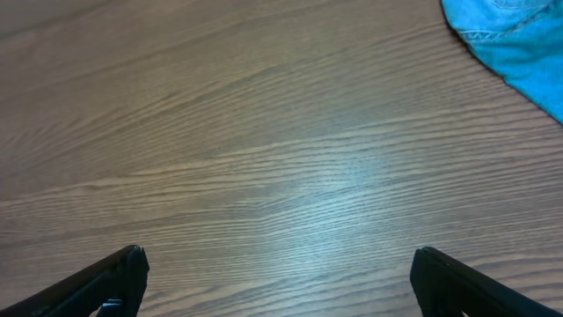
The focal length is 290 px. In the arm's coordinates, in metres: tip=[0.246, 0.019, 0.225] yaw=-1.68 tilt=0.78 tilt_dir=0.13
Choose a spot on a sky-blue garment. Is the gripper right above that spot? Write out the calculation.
Sky-blue garment: pixel (508, 29)
Where the gripper would land: (329, 255)
Error right in the image ~ 0.207 m
Error up in the image ~ 0.232 m
Image right, in the arm's axes = (cos(yaw), sin(yaw)) = (cos(-1.68), sin(-1.68)) = (-0.109, -0.994)
Image up, in the arm's axes = (-sin(yaw), cos(yaw)) = (0.994, -0.109)
Move = error right * image right + error up * image up = 0.207 * (-0.109, -0.994) + 0.232 * (0.994, -0.109) = (0.208, -0.231) m
Target = tip + move = (0.246, 0.019) + (0.208, -0.231) = (0.454, -0.212) m
Distance to move = sqrt(0.208**2 + (-0.231)**2) = 0.311 m
Lined up (within 0.02 m)? 0.311 >= 0.02, so no
